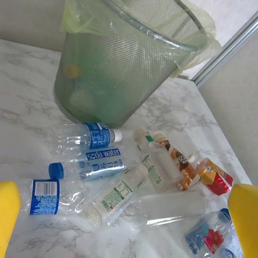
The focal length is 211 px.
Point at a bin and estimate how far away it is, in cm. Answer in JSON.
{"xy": [111, 69], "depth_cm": 36.3}
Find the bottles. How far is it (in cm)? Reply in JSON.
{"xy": [111, 196], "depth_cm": 37.4}
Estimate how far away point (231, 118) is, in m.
0.848
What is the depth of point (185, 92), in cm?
83.8
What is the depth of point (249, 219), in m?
0.081
